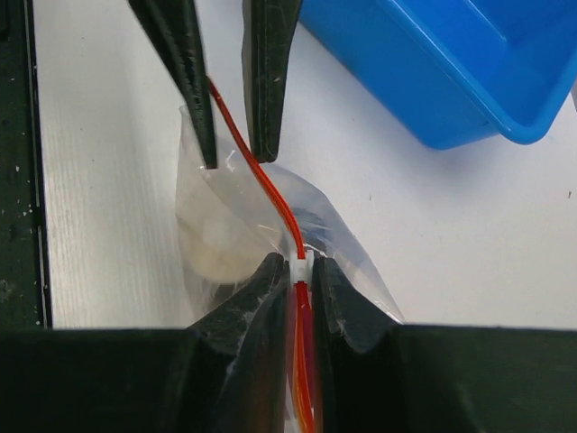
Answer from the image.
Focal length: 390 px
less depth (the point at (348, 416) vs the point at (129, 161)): point at (348, 416)
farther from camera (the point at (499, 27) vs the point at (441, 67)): point at (499, 27)
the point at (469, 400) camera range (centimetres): 2.9
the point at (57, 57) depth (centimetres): 34.7
